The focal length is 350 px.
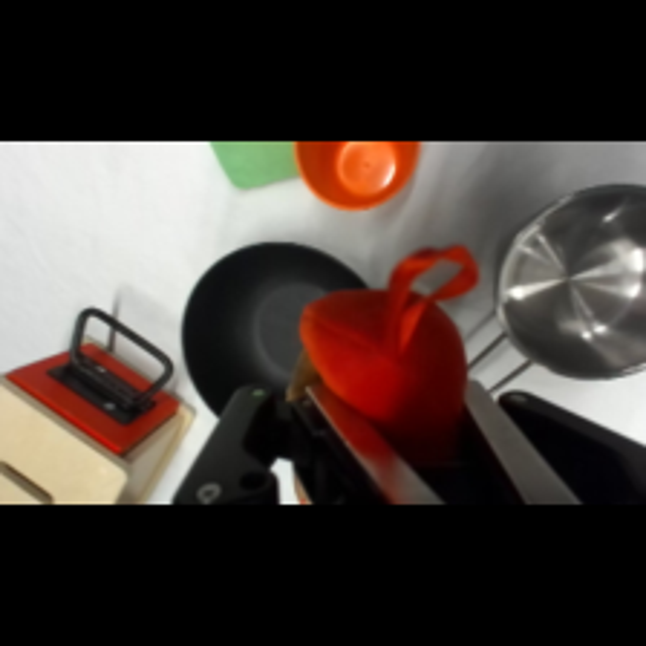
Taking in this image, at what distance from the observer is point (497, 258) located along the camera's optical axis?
28.7 cm

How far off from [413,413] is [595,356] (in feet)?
0.803

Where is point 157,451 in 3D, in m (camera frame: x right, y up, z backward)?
(-0.169, -0.126, -0.353)

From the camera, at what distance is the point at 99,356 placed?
366 mm

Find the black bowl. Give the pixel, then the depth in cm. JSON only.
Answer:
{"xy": [237, 310], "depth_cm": 32.4}

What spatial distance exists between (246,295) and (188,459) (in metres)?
0.216

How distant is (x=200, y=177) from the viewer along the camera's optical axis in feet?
1.048

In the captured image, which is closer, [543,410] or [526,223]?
[543,410]

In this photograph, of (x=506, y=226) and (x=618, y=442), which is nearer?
(x=618, y=442)

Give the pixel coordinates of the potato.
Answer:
(382, 353)

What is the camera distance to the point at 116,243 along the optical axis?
0.352 meters

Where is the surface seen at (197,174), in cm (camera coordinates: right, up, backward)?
(-11.6, 14.0, -31.9)

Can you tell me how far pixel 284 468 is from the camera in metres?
0.378

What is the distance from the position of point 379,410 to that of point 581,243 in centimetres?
25.8

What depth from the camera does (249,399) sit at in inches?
4.43

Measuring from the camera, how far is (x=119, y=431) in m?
0.302

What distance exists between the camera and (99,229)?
352 mm

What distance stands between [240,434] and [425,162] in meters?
0.267
